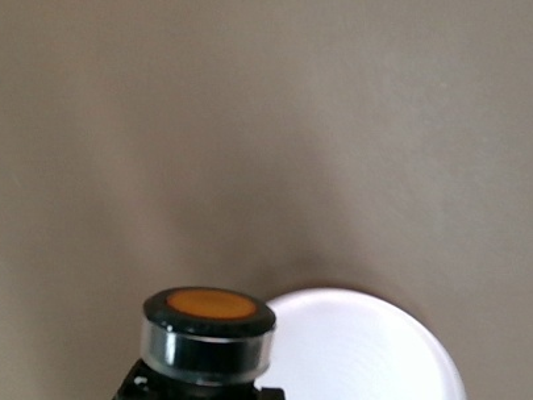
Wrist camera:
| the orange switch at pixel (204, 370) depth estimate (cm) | 12 |
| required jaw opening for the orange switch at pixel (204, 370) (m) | 0.03 |
